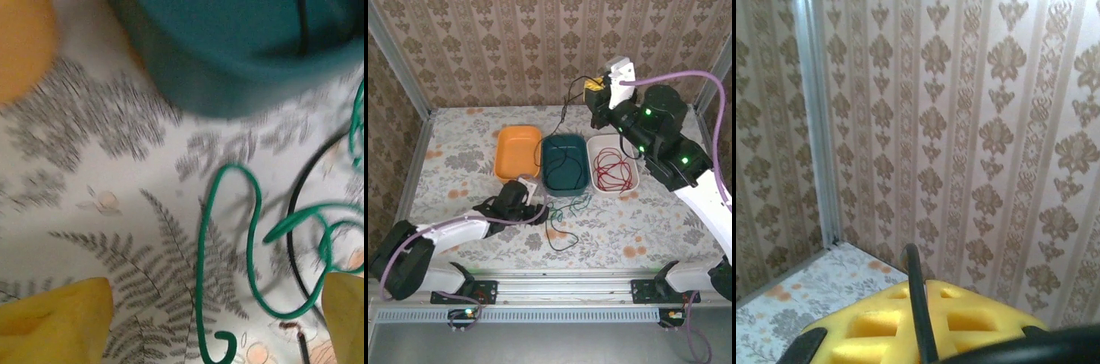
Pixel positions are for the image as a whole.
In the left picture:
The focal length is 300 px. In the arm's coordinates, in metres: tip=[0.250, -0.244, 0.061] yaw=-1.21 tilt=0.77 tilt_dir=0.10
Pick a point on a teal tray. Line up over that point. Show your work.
Teal tray: at (269, 68)
Where the gripper would land: (192, 284)
Error right in the image ~ 0.013 m
Error up in the image ~ 0.068 m
Image right, in the arm's axes = (cos(yaw), sin(yaw)) = (cos(-1.21), sin(-1.21)) = (0.353, -0.936)
Image up, in the arm's axes = (-sin(yaw), cos(yaw)) = (0.936, 0.353)
Move = error right * image right + error up * image up = 0.013 * (0.353, -0.936) + 0.068 * (0.936, 0.353) = (0.068, 0.012) m
New position = tip + move = (0.250, -0.244) + (0.068, 0.012) = (0.318, -0.232) m
Distance to move = sqrt(0.068**2 + 0.012**2) = 0.069 m
Lined up to begin with (within 0.02 m)? 0.069 >= 0.02, so no
